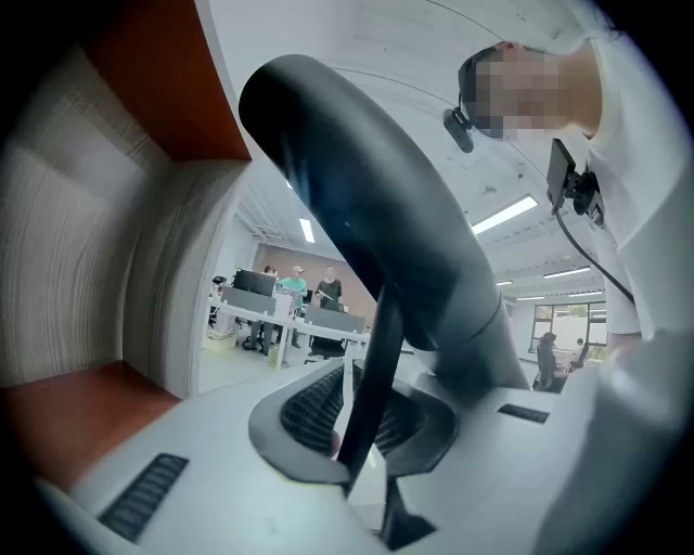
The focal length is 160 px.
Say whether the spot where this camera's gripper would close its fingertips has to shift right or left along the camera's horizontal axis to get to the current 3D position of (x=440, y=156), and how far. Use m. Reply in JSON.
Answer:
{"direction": "right", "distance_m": 0.942}

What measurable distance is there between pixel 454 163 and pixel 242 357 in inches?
147.34

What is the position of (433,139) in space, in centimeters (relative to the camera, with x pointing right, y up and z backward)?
(78.9, 127.4, -112.9)

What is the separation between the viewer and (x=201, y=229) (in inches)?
5.27

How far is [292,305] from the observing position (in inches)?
90.10

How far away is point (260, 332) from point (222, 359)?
0.895 metres

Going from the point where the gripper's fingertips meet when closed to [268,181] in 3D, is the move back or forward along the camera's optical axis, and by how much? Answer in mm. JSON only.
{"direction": "forward", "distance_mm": 2242}

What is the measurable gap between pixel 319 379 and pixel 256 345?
3254 millimetres

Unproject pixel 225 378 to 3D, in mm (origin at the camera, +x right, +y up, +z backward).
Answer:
(-1406, -1166, -1461)

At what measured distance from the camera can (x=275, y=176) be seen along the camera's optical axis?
7.268 ft

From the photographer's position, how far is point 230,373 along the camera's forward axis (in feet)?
5.286

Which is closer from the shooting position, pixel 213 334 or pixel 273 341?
pixel 213 334

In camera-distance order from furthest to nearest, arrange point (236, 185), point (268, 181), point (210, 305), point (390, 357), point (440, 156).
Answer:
point (268, 181) → point (210, 305) → point (440, 156) → point (236, 185) → point (390, 357)

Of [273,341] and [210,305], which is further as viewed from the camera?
[273,341]

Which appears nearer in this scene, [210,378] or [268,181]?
[210,378]

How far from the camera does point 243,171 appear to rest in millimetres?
147

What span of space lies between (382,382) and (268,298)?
229.0cm

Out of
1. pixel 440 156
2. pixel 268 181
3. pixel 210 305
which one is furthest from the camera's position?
pixel 268 181

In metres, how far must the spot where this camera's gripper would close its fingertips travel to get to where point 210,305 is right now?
2.645

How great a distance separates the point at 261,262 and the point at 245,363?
2.986m

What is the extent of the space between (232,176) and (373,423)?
0.250 meters

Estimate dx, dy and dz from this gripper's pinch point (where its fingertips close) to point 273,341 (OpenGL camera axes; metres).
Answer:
(-1.399, -1.166, -2.756)

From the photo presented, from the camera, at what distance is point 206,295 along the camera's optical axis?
0.133 metres

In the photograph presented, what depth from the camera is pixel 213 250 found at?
13.5 centimetres

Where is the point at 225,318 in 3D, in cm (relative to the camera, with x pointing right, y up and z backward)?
(-185.1, -60.9, -212.7)

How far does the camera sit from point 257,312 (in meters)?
2.039

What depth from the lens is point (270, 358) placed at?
7.137 feet
